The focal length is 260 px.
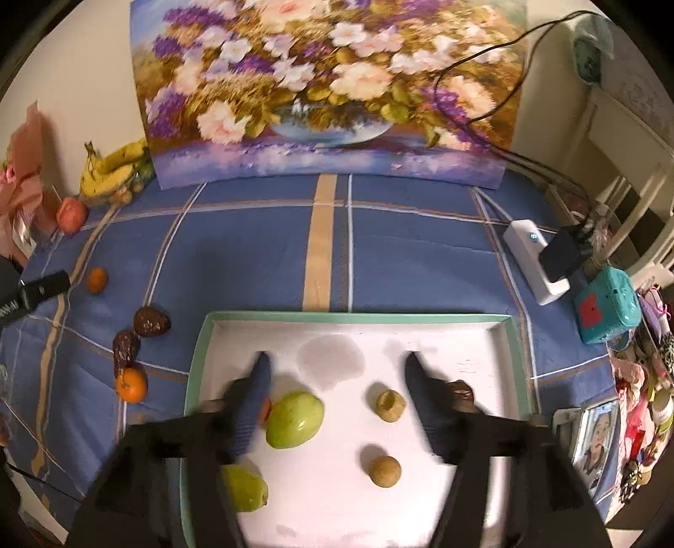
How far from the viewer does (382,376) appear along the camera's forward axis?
0.694ft

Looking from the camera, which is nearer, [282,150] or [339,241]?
[339,241]

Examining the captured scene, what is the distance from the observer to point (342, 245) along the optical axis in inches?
10.91

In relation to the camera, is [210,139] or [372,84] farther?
[210,139]

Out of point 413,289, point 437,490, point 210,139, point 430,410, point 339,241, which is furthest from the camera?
point 210,139

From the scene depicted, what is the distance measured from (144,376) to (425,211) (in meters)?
0.387

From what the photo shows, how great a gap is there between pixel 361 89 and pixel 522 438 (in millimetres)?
365

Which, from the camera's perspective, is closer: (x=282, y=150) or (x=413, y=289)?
(x=413, y=289)

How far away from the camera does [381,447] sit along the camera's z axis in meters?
0.180

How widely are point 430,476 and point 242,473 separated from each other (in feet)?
0.494

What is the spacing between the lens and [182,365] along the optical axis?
0.705 feet

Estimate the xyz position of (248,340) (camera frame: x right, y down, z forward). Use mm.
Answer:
(-81, 48, 227)

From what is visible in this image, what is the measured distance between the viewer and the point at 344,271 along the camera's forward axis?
0.856ft

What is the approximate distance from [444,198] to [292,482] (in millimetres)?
381

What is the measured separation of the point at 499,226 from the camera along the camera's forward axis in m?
0.308

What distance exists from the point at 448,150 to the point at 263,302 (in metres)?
0.323

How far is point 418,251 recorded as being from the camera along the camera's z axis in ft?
0.907

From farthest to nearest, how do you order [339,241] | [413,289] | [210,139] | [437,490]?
[210,139]
[339,241]
[413,289]
[437,490]

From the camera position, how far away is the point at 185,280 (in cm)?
26.1

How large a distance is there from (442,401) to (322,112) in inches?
13.65

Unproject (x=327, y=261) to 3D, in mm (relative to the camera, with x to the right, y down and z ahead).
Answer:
(-8, -29, 267)

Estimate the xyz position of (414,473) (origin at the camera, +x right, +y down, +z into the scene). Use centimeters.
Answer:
(6.5, 15.2, 16.7)

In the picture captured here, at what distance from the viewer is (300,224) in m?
0.295
